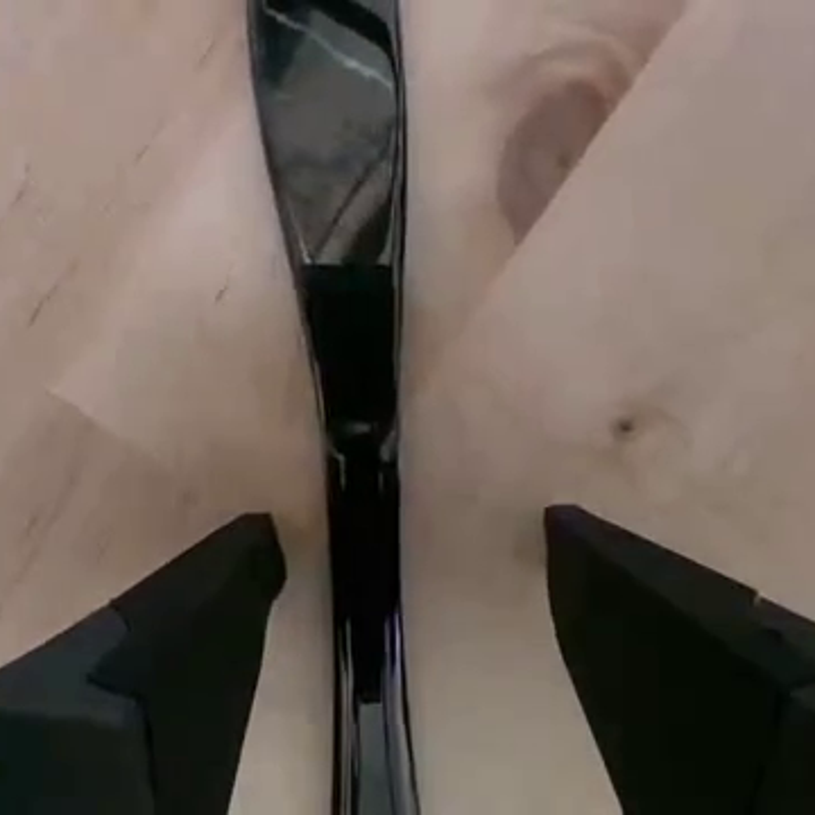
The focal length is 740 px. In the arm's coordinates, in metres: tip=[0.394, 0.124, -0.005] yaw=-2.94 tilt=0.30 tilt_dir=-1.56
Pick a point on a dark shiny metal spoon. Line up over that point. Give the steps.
Dark shiny metal spoon: at (356, 476)
Spot straight below the gripper: (406, 542)
Offset right in the image ≈ -0.008 m
Offset up in the image ≈ 0.011 m
Image right, in the arm's axes = (cos(yaw), sin(yaw)) = (cos(-2.94), sin(-2.94)) = (-0.980, -0.200)
Image up, in the arm's axes = (-sin(yaw), cos(yaw)) = (0.200, -0.980)
Move = offset right × image right + offset up × image up = -0.008 × (-0.980, -0.200) + 0.011 × (0.200, -0.980) = (0.010, -0.009) m
New position = tip + move = (0.394, 0.124) + (0.010, -0.009) = (0.404, 0.115) m
Length of the move = √(0.010² + (-0.009)²) = 0.013 m
Lined up to begin with (within 0.02 m)? 0.013 < 0.02, so yes
